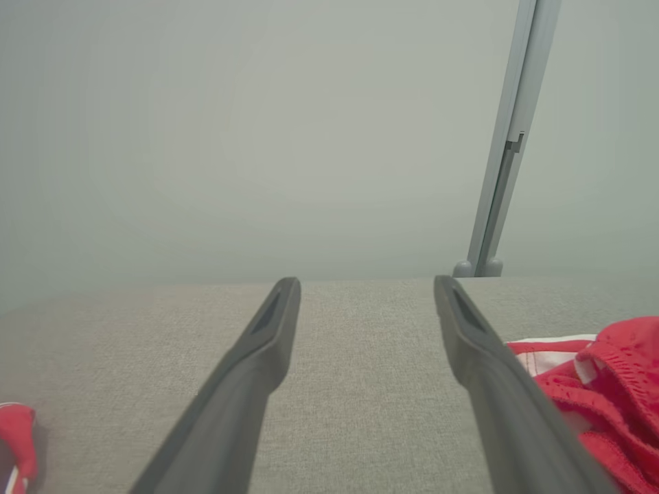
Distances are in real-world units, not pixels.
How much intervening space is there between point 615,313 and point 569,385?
191 millimetres

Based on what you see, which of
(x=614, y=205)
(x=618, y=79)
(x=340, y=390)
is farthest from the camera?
(x=614, y=205)

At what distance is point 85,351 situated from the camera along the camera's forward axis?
1.005ft

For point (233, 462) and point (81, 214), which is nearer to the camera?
point (233, 462)

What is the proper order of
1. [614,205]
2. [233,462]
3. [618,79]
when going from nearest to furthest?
[233,462] < [618,79] < [614,205]

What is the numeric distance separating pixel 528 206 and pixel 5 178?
945 millimetres

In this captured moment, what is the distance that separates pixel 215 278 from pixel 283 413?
50.9 centimetres

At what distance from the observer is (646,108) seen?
1.860 feet

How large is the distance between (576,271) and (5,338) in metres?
0.98

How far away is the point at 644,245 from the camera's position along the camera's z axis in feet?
2.29

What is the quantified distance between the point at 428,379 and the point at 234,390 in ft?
0.71

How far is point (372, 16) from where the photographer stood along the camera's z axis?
0.52 m

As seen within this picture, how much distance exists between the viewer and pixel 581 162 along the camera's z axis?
24.29 inches

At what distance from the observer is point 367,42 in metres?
0.53

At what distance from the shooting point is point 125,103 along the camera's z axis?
1.833 ft

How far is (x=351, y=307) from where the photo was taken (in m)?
0.35

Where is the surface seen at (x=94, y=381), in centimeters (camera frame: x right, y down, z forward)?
(-18.0, 10.3, 27.2)

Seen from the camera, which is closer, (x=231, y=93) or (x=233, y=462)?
(x=233, y=462)

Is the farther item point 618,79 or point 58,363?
point 618,79

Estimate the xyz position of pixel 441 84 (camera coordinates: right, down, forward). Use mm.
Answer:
(187, -275, 556)

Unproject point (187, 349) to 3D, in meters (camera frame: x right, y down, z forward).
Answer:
(-0.120, 0.088, 0.300)

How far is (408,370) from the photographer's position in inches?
10.18

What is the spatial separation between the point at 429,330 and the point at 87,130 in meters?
0.60
